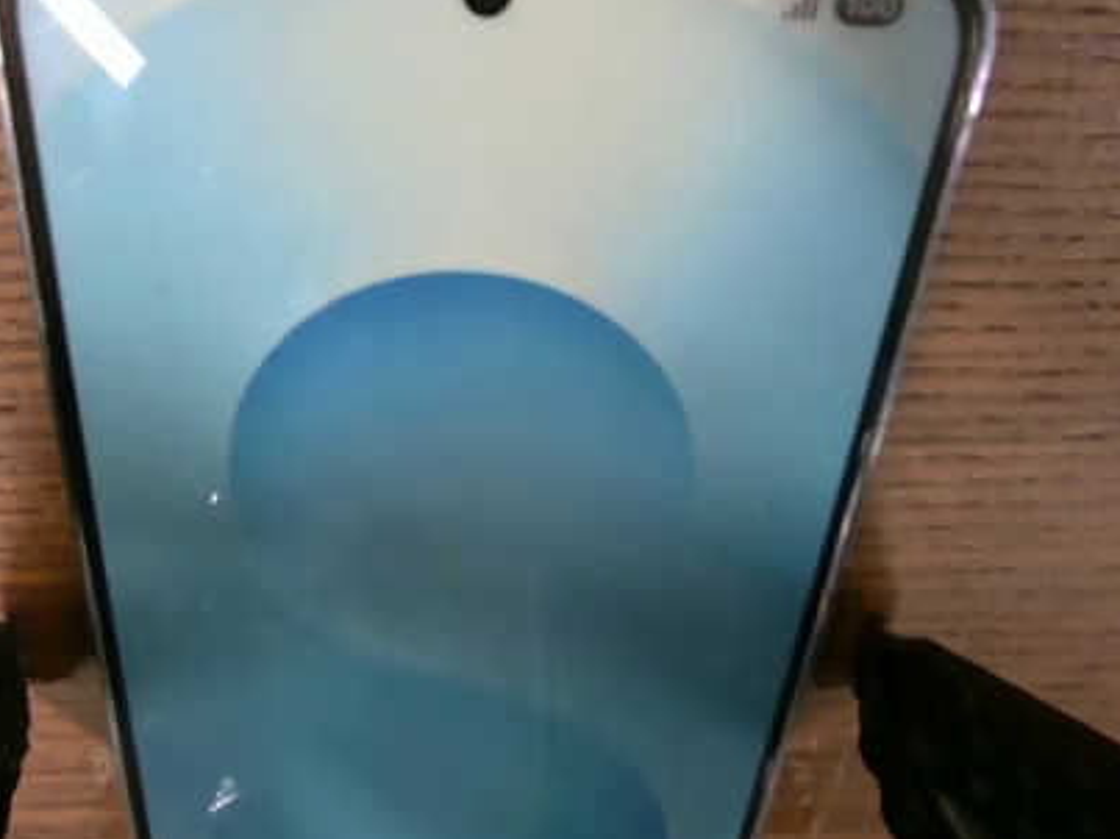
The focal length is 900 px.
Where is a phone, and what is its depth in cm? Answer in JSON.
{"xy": [490, 162], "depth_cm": 7.3}
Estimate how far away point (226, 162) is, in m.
0.074
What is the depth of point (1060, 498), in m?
0.091
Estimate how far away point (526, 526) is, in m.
0.088
